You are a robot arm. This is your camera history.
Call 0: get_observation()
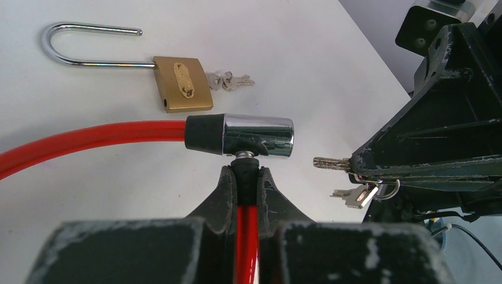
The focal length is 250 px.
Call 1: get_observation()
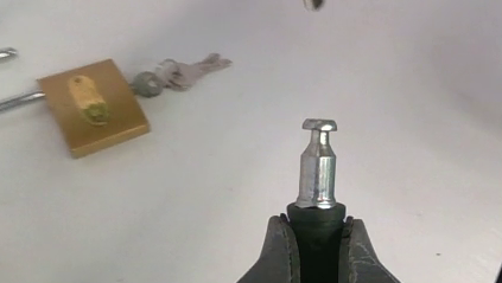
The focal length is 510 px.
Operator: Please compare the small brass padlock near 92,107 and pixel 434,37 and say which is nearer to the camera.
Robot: small brass padlock near 92,107
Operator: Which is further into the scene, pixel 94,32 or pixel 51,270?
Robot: pixel 94,32
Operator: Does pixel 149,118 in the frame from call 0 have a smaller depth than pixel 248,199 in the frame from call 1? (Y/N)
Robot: Y
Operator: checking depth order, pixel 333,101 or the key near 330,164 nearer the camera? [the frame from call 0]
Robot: key near 330,164
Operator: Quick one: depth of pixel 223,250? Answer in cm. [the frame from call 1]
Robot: 28.7
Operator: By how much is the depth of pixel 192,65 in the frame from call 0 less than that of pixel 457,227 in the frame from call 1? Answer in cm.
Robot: 5.5
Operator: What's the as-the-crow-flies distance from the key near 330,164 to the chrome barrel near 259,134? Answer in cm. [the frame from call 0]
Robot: 5.0
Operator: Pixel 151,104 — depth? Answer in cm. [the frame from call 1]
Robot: 33.7
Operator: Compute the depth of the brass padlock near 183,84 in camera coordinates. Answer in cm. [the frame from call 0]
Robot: 23.8
